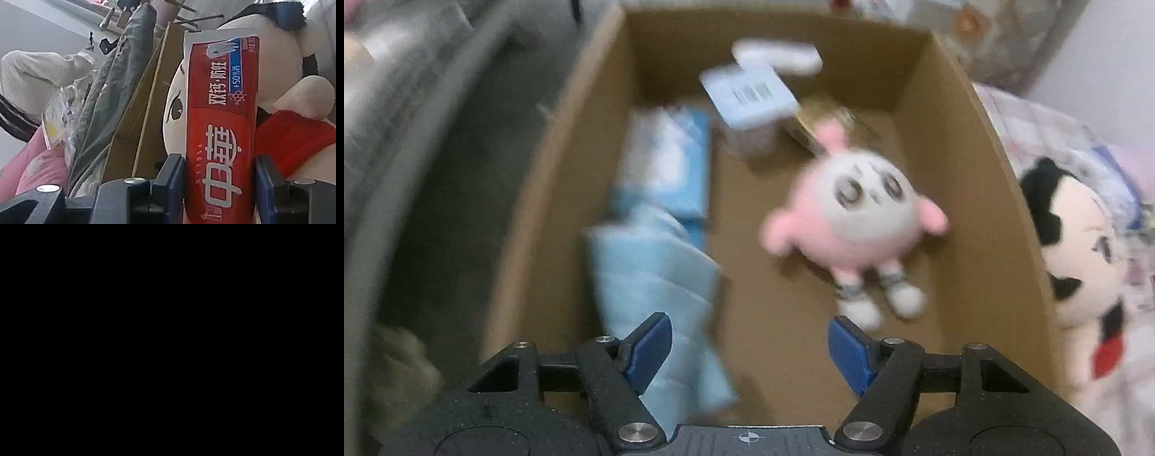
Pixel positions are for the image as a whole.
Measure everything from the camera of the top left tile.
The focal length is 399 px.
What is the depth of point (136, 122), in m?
0.64
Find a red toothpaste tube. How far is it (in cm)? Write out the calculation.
Position in the image: (221, 130)
Edges: (186, 149), (254, 151)
Size in the image = sqrt((254 - 186)^2 + (151 - 149)^2) = 68 px
Real size ≈ 2.1 cm
Distance = focal length * real size / size in the image = 399 * 2.1 / 68 = 12.3 cm
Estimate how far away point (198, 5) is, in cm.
322.9
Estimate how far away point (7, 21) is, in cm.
310.9
